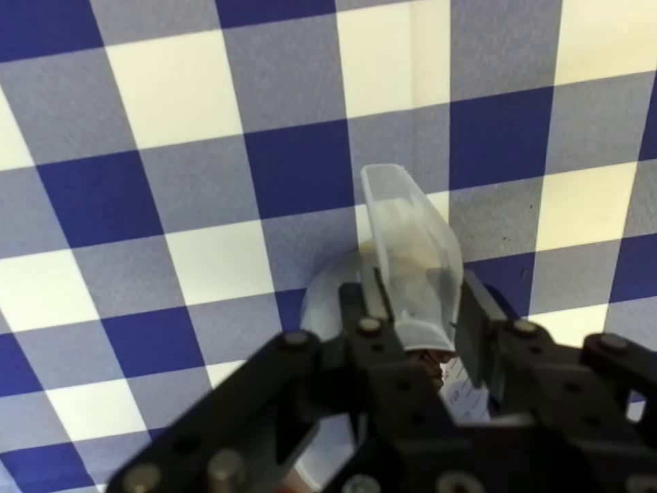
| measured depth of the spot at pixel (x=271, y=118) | 21.1 centimeters. |
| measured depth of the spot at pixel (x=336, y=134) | 21.8 centimeters. |
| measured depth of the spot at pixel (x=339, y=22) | 19.6 centimeters. |
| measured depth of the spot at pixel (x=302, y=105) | 21.0 centimeters. |
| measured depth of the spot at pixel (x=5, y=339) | 25.1 centimeters. |
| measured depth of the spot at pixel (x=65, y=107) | 20.0 centimeters. |
